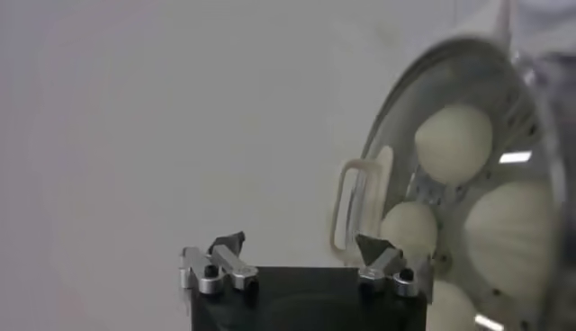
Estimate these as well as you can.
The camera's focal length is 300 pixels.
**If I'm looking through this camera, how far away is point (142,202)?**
approximately 55.8 cm

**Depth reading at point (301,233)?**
approximately 57.3 cm

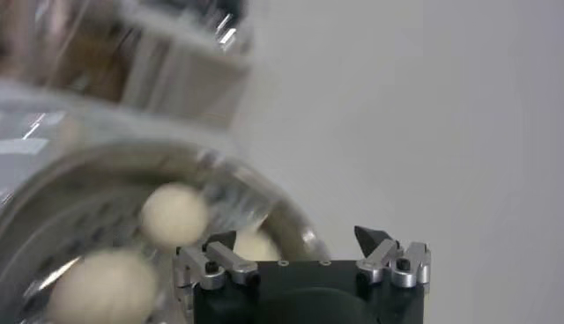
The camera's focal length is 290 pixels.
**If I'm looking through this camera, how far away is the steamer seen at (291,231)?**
approximately 36.3 cm

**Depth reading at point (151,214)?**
approximately 31.4 cm

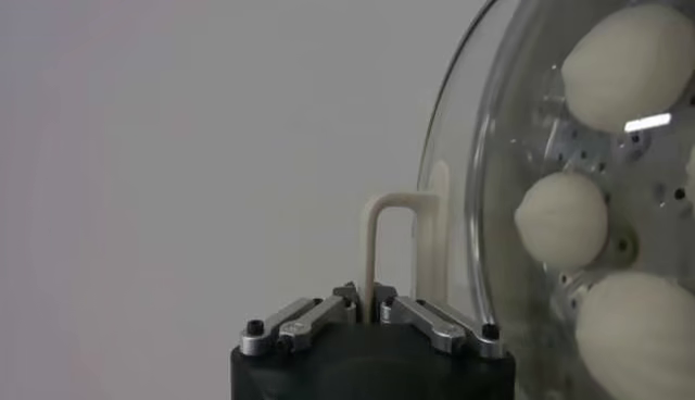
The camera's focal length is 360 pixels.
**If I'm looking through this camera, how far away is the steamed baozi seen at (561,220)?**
approximately 27.1 cm

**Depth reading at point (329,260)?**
approximately 51.4 cm

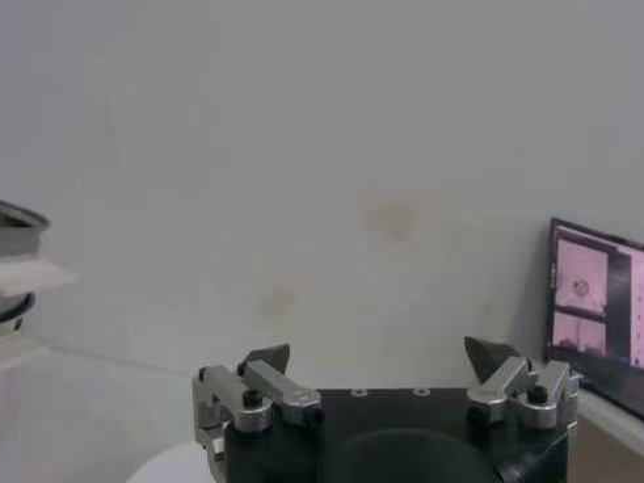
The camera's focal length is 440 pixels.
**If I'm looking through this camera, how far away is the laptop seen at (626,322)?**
approximately 72.8 cm

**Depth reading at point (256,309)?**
approximately 70.8 cm

